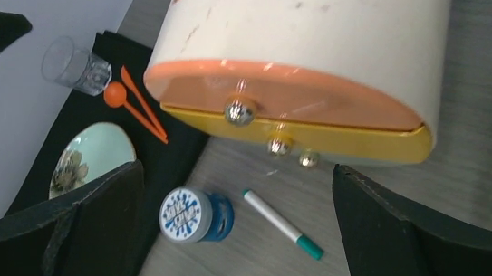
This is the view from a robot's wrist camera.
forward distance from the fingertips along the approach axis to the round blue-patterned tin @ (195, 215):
4.0 inches
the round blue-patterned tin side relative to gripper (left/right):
left
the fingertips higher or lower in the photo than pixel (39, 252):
higher
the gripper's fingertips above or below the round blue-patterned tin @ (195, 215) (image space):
above
